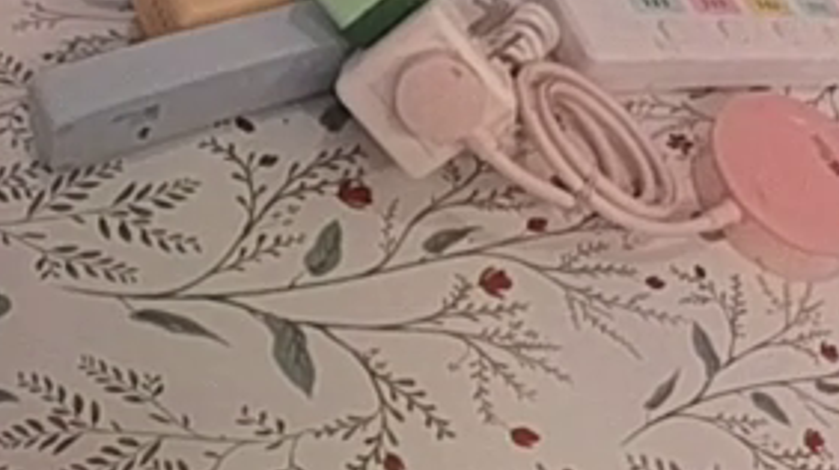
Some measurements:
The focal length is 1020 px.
Input: To make the long white power strip at (647, 22) bump the blue-grey power strip at (111, 105) by a sideways shove, should the shove go rightward or leftward, as the camera sees it?
[A] leftward
[B] rightward
Output: [A]
Input: For someone standing across from the camera and looking straight back at it, is the long white power strip at (647, 22) to the left or right of the blue-grey power strip at (111, 105)?
[A] left
[B] right
Output: [A]
